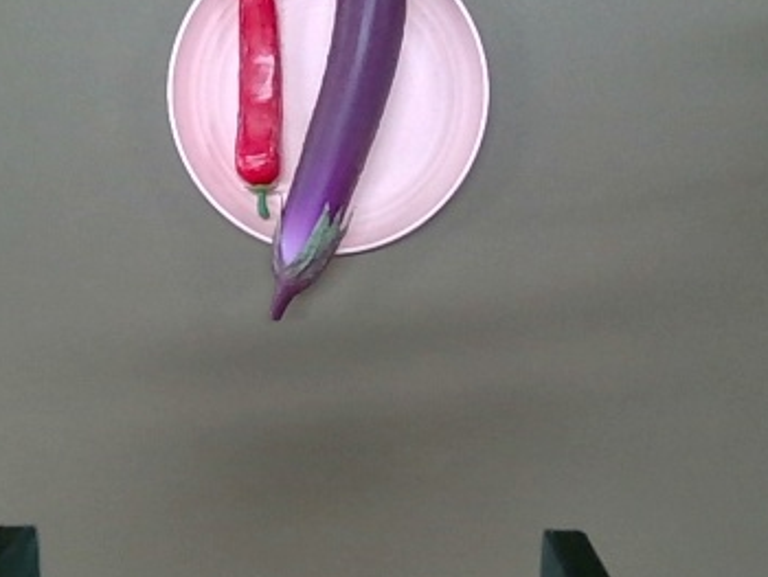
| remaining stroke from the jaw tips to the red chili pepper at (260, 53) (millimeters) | 363 |
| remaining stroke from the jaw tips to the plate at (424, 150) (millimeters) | 381 |
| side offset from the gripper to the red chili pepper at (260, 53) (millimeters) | left 43 |
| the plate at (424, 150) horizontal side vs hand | right |
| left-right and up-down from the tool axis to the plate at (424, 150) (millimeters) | right 58, then up 77 |
